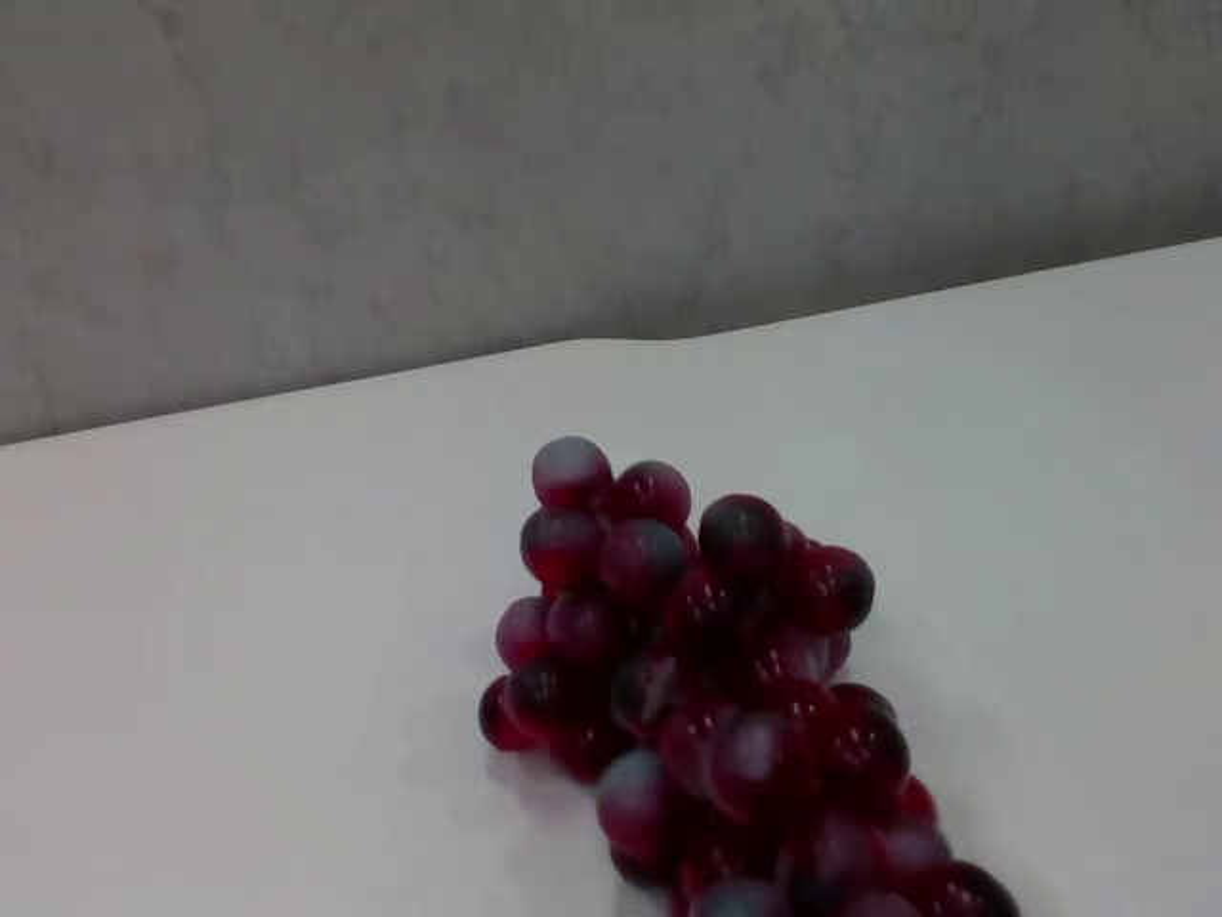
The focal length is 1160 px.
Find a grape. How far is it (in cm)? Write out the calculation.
Position in the image: (569, 469)
Edge pixels: (531, 472), (611, 472)
Size in pixels = 611 - 531 = 80 px
Real size ~ 1.7 cm
Depth = focal length * real size / size in pixels = 1160 * 1.7 / 80 = 24.6 cm
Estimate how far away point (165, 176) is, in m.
0.455
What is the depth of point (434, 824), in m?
0.254
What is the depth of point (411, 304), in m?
0.491
